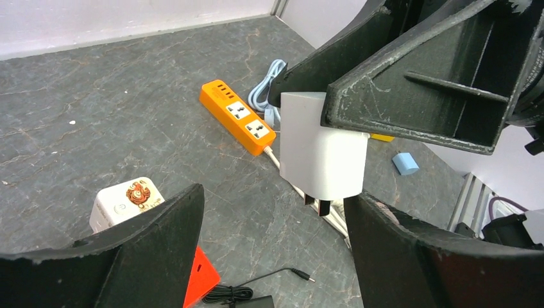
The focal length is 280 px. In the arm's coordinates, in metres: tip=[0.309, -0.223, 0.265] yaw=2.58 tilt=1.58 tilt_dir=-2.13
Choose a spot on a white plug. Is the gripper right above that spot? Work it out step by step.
White plug: pixel (322, 151)
Spot straight below the gripper: (272, 189)
Gap right in the image ≈ 0.003 m
Gap up in the image ≈ -0.011 m (as if seen from straight overhead; perspective puts the point's pixel above the landing spot)
Image right, in the arm's axes = (cos(yaw), sin(yaw)) = (cos(2.58), sin(2.58)) = (-0.846, 0.533)
Image up, in the arm's axes = (-sin(yaw), cos(yaw)) = (-0.533, -0.846)
Move = gap right × image right + gap up × image up = 0.003 × (-0.846, 0.533) + (-0.011) × (-0.533, -0.846) = (0.003, 0.011) m
Goal = tip + move = (0.309, -0.223) + (0.003, 0.011) = (0.312, -0.212) m
Distance to move = √(0.003² + 0.011²) = 0.011 m
Lined up (within 0.02 m)? 0.011 < 0.02, so yes
